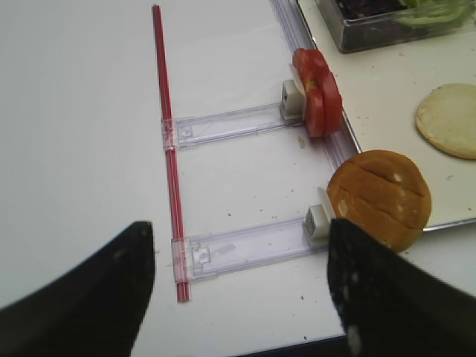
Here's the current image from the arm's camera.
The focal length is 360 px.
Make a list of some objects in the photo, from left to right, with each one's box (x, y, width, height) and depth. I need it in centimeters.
1. red rod: [152, 5, 38, 297]; 31.5 cm
2. clear plastic container: [162, 0, 194, 284]; 36.3 cm
3. red tomato slice: [304, 88, 21, 50]; 33.7 cm
4. clear plastic container: [316, 0, 160, 53]; 41.8 cm
5. round flat patty: [327, 150, 104, 102]; 28.7 cm
6. round flat patty: [416, 83, 60, 76]; 36.9 cm

